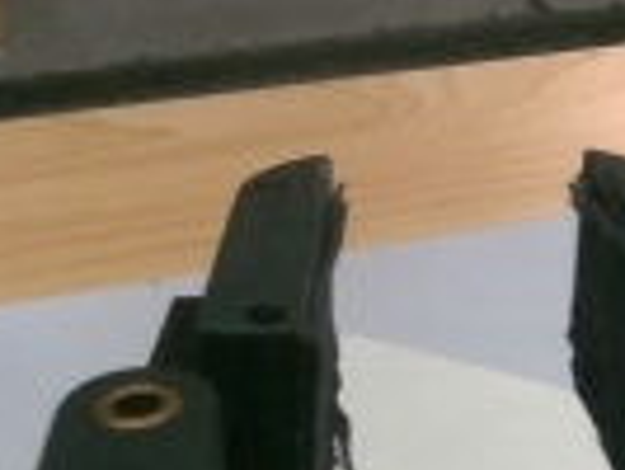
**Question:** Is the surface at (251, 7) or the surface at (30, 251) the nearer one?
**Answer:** surface at (30, 251)

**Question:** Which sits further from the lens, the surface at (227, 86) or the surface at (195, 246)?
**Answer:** surface at (227, 86)

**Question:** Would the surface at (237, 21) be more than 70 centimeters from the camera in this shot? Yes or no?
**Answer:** Yes.

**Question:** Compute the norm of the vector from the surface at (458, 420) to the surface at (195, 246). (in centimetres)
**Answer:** 12.0

